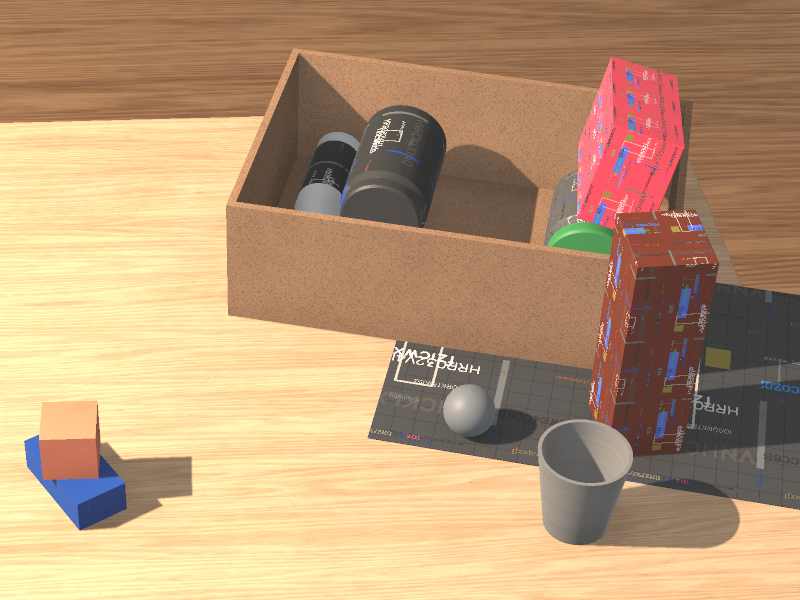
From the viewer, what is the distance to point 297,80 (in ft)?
5.689

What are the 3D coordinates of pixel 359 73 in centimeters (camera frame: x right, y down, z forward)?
(-3.8, -21.5, 172.3)

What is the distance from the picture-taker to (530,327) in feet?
5.087

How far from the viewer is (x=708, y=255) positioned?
4.498 feet

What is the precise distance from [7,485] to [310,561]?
0.251 m

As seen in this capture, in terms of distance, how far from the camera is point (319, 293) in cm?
156.8

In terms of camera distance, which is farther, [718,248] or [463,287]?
[718,248]

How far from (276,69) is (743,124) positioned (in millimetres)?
852

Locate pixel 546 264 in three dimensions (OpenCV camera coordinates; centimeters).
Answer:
(12.2, -2.9, 150.6)

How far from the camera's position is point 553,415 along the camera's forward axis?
1.520 metres

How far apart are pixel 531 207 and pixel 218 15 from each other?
184.0 cm

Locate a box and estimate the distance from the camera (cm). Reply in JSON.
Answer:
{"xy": [652, 328], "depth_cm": 139.8}

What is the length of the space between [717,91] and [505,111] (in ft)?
5.568

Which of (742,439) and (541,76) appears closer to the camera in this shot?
(742,439)

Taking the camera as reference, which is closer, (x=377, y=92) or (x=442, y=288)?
(x=442, y=288)

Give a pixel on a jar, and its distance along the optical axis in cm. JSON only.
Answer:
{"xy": [395, 168], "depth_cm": 160.1}

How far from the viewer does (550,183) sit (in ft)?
5.783

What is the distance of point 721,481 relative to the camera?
146.8 cm

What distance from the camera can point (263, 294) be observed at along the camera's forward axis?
158.0 cm
